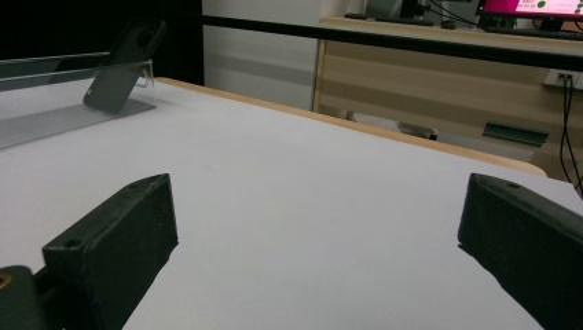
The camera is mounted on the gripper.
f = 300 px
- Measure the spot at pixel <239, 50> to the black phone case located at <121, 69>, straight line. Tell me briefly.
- Best guess: 1.37 meters.
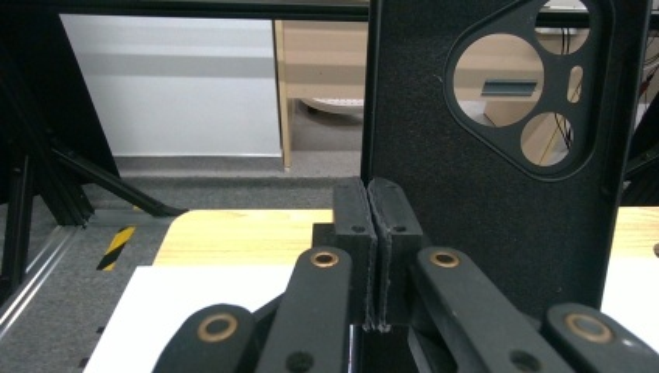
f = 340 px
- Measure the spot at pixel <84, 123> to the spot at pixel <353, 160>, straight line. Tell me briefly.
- Best guess: 1.02 meters.
